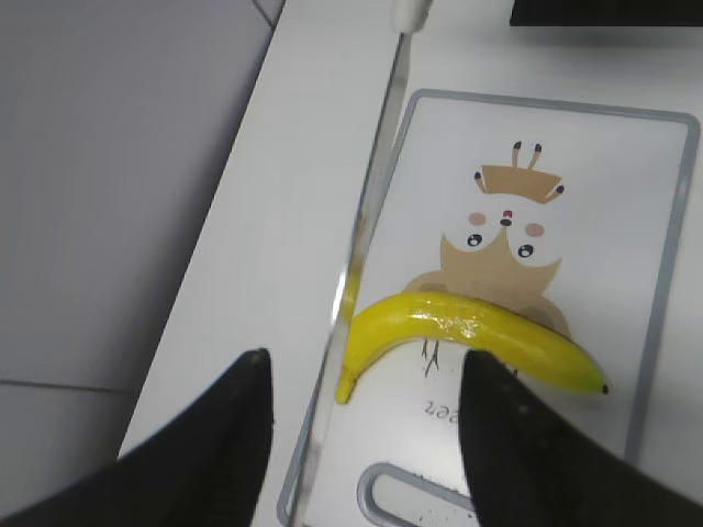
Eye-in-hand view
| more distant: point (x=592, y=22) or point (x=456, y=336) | point (x=592, y=22) |
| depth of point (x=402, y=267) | 414 millimetres |
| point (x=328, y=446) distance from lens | 399 millimetres |
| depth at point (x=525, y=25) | 439 millimetres |
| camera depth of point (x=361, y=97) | 475 millimetres |
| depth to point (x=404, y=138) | 442 millimetres |
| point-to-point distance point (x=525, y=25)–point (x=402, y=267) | 220 millimetres |
